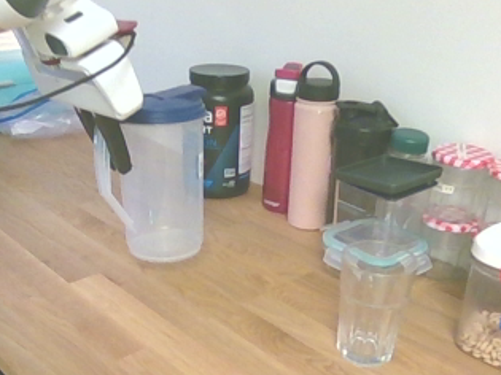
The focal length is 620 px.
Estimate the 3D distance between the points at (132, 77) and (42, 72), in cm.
16.2
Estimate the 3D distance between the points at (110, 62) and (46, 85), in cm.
15.8
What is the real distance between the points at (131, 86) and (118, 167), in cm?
14.4
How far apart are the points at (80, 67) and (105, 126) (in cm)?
10.8
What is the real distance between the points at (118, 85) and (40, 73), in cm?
16.2
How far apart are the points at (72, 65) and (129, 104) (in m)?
0.070
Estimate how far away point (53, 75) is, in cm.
74.1
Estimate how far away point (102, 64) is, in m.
0.645
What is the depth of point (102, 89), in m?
0.652
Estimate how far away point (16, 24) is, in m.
0.577
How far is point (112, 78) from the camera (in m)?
0.652
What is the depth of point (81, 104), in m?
0.725
